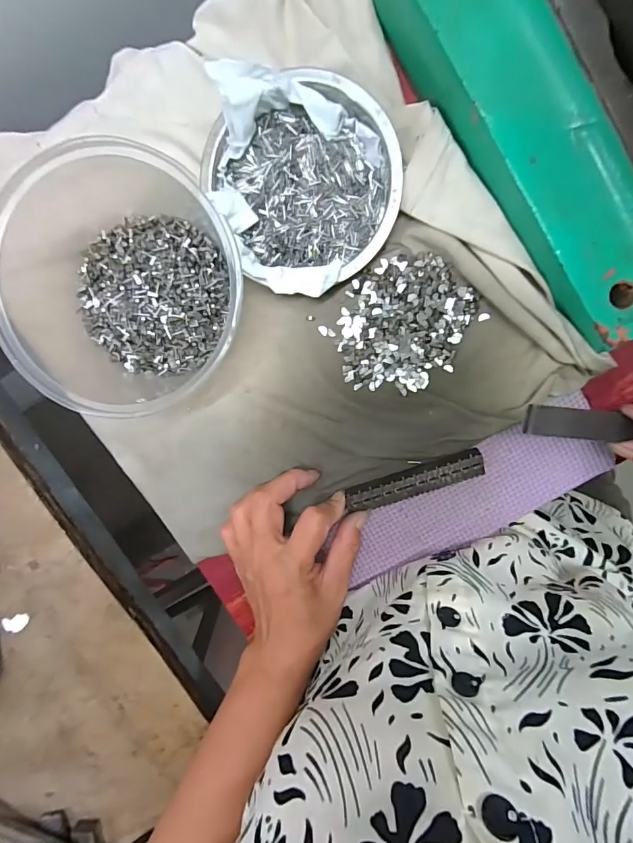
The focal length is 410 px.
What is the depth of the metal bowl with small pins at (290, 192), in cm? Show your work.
Opposite edges: (302, 69), (302, 296)
Real size ~ 14.0 cm
Size in pixels = 296 - 69 = 227 px
Distance from the camera = focal length * real size / size in pixels = 410 * 14.0 / 227 = 25.3 cm
